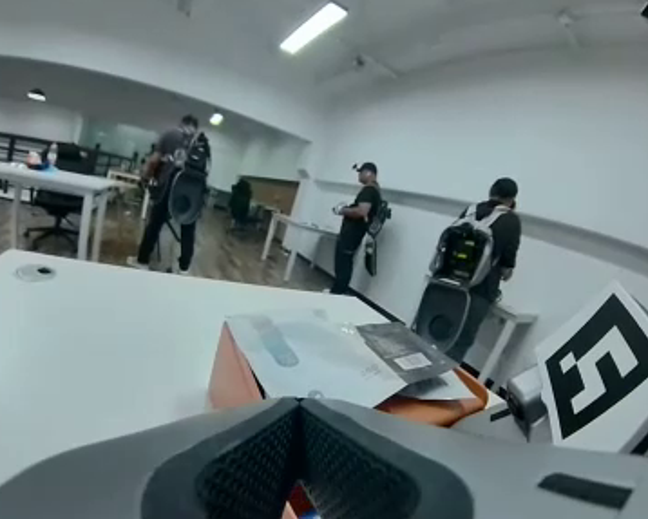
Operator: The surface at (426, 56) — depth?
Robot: Roughly 274 cm.
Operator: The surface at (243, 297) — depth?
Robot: Roughly 50 cm.
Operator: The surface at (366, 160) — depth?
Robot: Roughly 367 cm.
